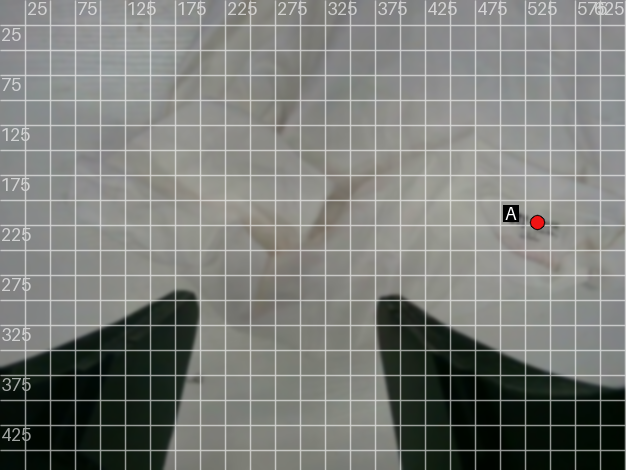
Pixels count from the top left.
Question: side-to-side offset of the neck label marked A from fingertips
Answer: right 19.8 cm

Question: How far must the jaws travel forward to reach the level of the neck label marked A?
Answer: approx. 14.7 cm

